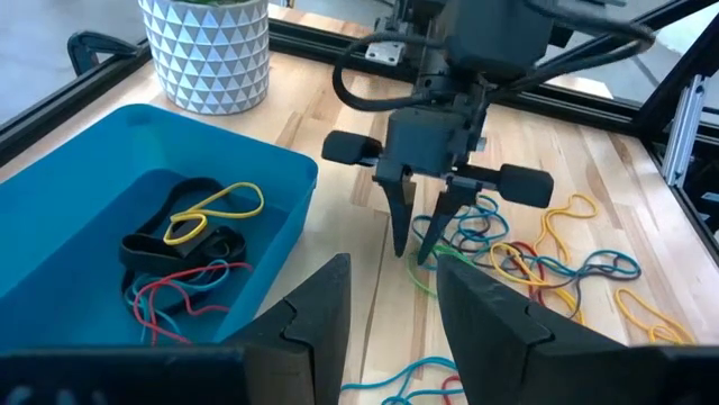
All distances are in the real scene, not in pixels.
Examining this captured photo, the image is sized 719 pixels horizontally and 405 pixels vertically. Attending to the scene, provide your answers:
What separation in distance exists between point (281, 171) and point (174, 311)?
13.8 cm

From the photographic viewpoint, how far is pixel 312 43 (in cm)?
56.7

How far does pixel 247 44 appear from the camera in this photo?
0.391m

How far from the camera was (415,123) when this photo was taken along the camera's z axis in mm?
247

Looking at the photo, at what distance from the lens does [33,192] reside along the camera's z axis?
25.7cm

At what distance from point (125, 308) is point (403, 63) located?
47.2 centimetres

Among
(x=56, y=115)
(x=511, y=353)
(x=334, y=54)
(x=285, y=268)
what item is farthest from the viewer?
(x=334, y=54)

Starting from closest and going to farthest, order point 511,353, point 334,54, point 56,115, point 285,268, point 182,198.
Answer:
point 511,353 < point 285,268 < point 182,198 < point 56,115 < point 334,54

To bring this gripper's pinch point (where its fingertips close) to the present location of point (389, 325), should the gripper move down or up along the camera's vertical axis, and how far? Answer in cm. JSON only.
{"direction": "down", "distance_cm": 7.5}

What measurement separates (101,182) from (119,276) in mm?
89

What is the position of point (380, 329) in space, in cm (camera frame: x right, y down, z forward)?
(1.4, 9.6, 28.3)

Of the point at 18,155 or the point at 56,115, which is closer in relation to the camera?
the point at 18,155

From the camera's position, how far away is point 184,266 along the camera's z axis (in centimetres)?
26.6

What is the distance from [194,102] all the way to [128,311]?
250mm

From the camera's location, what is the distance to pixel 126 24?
7.636 feet

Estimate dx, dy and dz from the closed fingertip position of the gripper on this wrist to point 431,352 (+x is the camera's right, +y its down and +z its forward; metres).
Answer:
(0.043, 0.093, 0.167)

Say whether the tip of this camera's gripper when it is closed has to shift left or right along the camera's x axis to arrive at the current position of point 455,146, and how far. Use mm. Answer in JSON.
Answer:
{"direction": "right", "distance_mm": 52}

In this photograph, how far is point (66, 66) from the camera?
190.2cm

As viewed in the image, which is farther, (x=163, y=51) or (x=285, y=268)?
(x=163, y=51)

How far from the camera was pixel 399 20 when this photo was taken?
0.527 metres

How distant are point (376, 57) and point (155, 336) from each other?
1.541 feet

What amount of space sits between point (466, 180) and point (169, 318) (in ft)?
0.800

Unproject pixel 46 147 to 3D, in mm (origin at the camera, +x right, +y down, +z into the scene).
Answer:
(-312, -57, 355)

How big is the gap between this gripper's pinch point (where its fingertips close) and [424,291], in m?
0.215

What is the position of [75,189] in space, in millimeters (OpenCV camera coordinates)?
(-229, -13, 288)

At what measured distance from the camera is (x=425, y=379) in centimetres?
26.2

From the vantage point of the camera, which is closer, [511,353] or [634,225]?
[511,353]
